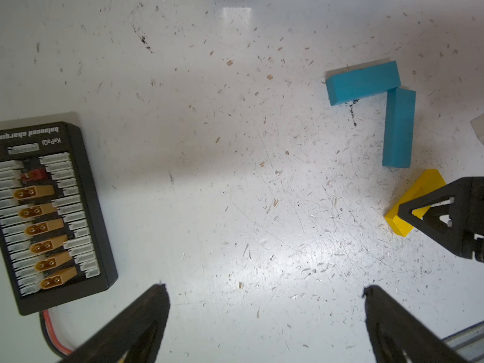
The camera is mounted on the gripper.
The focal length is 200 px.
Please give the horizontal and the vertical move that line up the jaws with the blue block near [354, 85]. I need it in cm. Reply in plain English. Just 10.3 cm right and 7.4 cm up.
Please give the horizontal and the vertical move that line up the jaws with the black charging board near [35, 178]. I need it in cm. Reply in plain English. Just 19.2 cm left and 1.3 cm up.
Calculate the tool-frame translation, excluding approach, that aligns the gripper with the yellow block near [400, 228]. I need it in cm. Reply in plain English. Go 17.0 cm right and 7.8 cm down.
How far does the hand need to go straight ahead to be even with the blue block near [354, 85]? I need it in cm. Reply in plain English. It's 19.4 cm.
